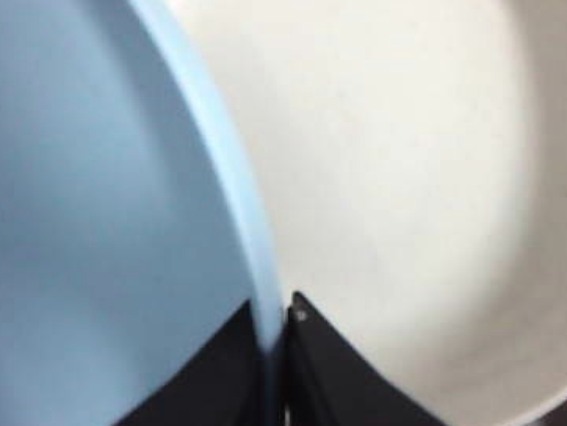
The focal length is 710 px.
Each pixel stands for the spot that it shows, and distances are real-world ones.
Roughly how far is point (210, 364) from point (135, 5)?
5.7 centimetres

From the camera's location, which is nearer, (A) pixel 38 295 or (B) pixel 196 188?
(B) pixel 196 188

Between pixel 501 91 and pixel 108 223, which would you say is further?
pixel 501 91

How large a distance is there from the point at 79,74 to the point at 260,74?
11.0 centimetres

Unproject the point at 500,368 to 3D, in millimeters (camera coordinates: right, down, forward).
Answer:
(64, 46, 214)

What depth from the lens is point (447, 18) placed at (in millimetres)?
208

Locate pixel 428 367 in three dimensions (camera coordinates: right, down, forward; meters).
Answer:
(0.046, 0.049, 0.231)

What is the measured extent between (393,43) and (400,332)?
0.311 ft

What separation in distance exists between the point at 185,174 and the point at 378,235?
0.114 metres

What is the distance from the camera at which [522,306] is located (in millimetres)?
210

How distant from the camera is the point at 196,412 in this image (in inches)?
3.51

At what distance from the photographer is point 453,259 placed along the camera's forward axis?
0.737 ft

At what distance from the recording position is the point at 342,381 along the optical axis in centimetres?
9.7

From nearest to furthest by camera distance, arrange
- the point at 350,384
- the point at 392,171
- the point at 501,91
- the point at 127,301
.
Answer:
the point at 350,384
the point at 127,301
the point at 501,91
the point at 392,171

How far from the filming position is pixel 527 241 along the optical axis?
20.7 cm

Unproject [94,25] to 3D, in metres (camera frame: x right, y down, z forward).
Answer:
(-0.037, -0.037, 0.137)

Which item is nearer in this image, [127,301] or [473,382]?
[127,301]

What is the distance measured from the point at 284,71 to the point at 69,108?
4.21 inches

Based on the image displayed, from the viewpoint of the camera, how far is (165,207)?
0.471 feet

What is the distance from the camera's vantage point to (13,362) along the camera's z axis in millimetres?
184

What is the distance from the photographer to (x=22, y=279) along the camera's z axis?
6.85 inches

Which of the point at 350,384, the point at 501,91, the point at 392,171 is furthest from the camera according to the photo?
the point at 392,171

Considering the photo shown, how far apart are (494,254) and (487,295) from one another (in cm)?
1.3
